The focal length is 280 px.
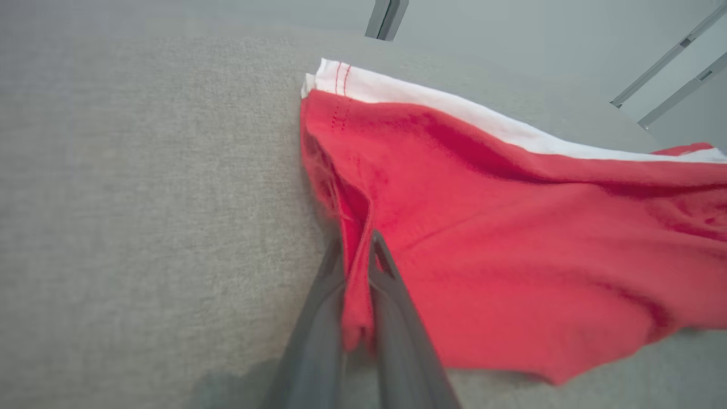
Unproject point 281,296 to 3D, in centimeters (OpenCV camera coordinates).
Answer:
(-2.8, 2.7, 9.6)

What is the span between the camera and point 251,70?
160 mm

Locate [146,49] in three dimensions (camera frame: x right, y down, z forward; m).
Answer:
(-0.119, -0.092, 0.146)

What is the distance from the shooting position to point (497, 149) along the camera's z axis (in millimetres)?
162

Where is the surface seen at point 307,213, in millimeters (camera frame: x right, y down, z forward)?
(-24, -2, 117)

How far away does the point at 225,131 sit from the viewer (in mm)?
127

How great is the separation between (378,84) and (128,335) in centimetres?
18.0

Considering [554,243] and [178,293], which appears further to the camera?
[554,243]

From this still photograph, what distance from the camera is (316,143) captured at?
131 millimetres

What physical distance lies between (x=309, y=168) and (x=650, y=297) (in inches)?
7.37

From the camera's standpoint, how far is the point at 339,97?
0.150m

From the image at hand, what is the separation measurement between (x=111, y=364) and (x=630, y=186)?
285 millimetres

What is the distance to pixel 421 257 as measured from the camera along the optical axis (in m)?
0.117

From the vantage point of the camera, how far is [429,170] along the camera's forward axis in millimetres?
150

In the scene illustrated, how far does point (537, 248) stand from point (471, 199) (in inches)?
1.61

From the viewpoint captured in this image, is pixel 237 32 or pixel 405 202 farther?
pixel 237 32

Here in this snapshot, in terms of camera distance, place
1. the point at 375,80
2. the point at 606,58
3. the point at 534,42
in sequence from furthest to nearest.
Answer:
the point at 606,58 → the point at 534,42 → the point at 375,80

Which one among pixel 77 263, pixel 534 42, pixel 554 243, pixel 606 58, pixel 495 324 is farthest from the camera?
pixel 606 58

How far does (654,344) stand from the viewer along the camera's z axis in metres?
0.150

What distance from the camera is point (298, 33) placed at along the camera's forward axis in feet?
0.702

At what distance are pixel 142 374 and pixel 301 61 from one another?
0.187m

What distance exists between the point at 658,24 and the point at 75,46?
4.090 ft
